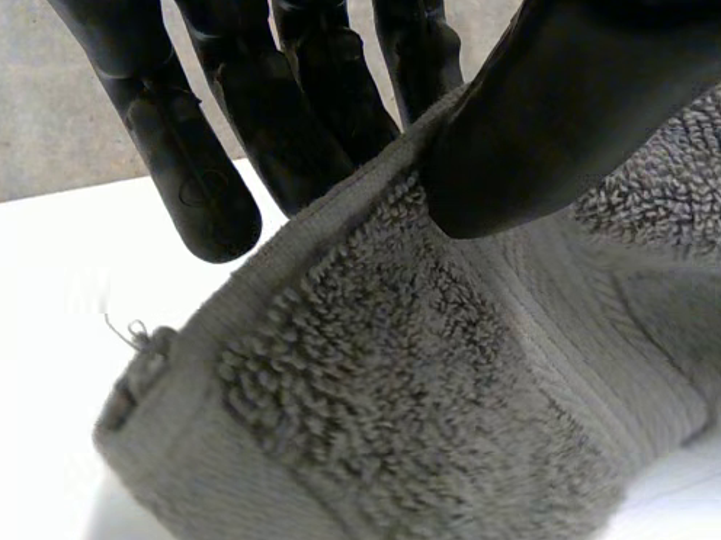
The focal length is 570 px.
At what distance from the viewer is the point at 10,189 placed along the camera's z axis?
0.600 meters

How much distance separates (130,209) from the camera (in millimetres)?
522

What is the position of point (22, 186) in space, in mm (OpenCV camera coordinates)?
(-348, -87, 601)

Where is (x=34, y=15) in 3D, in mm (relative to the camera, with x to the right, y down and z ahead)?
(-308, -241, 542)

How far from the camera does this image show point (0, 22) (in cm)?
53.9

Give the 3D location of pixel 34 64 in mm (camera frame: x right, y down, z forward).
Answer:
(-316, -200, 559)

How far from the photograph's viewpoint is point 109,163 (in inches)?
24.00

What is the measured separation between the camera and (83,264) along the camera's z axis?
42.2 centimetres

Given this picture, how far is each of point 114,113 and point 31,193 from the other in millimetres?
121

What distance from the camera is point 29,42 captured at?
55.0cm

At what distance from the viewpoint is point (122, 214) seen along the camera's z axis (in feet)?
1.683

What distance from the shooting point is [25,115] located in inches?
22.65

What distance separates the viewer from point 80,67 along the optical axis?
56.8cm
